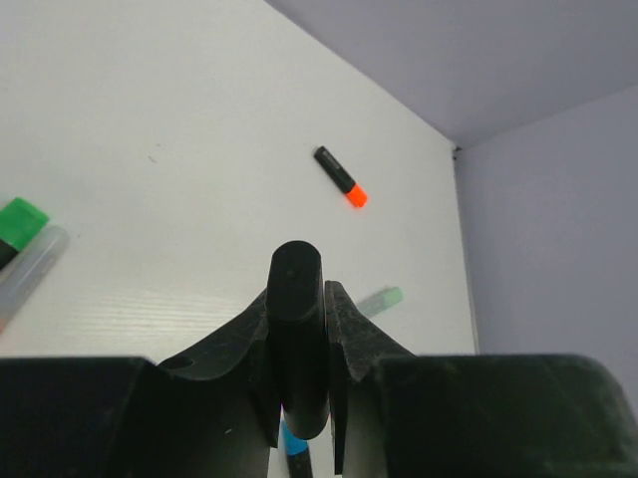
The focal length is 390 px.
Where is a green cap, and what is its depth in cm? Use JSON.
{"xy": [23, 219], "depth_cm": 27.3}
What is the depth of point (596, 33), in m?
0.59
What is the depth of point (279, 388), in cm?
8.3
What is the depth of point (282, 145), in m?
0.50
